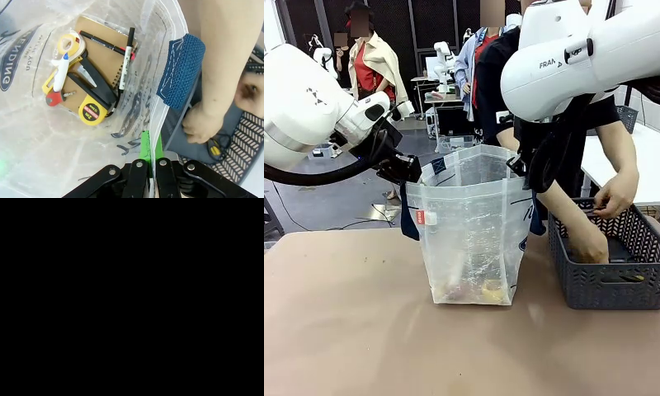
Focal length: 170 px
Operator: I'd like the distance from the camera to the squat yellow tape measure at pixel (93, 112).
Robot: 293 millimetres, roughly.
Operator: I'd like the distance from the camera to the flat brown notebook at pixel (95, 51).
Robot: 282 millimetres, roughly.
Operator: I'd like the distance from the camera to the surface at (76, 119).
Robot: 300 millimetres, roughly.
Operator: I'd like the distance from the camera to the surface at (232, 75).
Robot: 183 millimetres, roughly.
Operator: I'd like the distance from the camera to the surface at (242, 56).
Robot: 163 millimetres, roughly.
